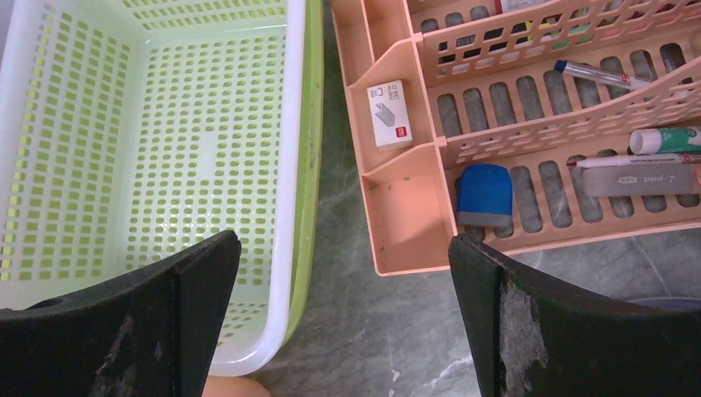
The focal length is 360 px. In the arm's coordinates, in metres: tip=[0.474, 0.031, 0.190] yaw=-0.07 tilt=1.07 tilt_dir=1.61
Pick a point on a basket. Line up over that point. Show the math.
Basket: pixel (152, 149)
Going straight down, the gripper lands at: (390, 255)
Offset right in the image ≈ -0.249 m
Offset up in the image ≈ 0.112 m
Image right, in the arm's axes = (cos(yaw), sin(yaw)) = (cos(-0.07), sin(-0.07)) = (0.998, -0.070)
Image up, in the arm's axes = (-sin(yaw), cos(yaw)) = (0.070, 0.998)
Move = offset right × image right + offset up × image up = -0.249 × (0.998, -0.070) + 0.112 × (0.070, 0.998) = (-0.241, 0.129) m
New position = tip + move = (0.474, 0.031) + (-0.241, 0.129) = (0.233, 0.160) m
Distance to move = √((-0.241)² + 0.129²) = 0.273 m
Already lined up (within 0.02 m)? 0.273 ≥ 0.02, so no
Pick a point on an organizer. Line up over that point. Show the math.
Organizer: pixel (504, 113)
Going straight down, the gripper lands at: (390, 255)
Offset right in the image ≈ 0.106 m
Offset up in the image ≈ 0.126 m
Image right, in the arm's axes = (cos(yaw), sin(yaw)) = (cos(-0.07), sin(-0.07)) = (0.998, -0.070)
Image up, in the arm's axes = (-sin(yaw), cos(yaw)) = (0.070, 0.998)
Move = offset right × image right + offset up × image up = 0.106 × (0.998, -0.070) + 0.126 × (0.070, 0.998) = (0.115, 0.118) m
New position = tip + move = (0.474, 0.031) + (0.115, 0.118) = (0.589, 0.149) m
Distance to move = √(0.115² + 0.118²) = 0.165 m
Already lined up (within 0.02 m)? 0.165 ≥ 0.02, so no
